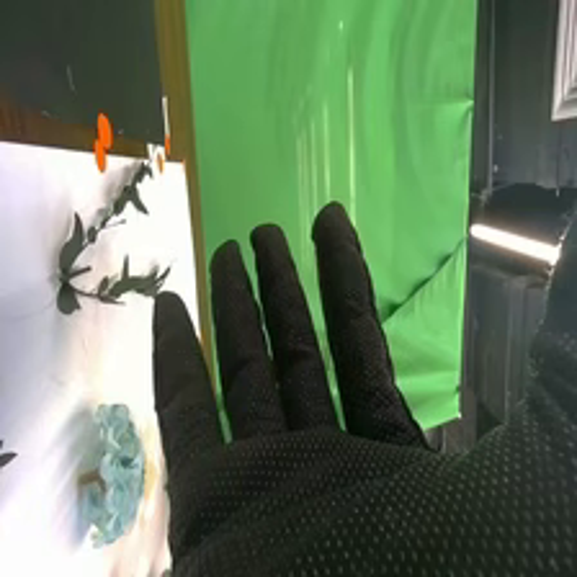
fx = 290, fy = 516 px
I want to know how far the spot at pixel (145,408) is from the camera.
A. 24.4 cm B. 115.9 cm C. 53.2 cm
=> A.
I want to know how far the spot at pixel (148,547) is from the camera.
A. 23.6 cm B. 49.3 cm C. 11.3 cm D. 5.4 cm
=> A.
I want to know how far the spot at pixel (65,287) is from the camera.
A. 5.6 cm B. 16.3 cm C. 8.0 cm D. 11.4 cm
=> B.
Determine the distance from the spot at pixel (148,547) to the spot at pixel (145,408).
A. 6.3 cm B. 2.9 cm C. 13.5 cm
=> A.
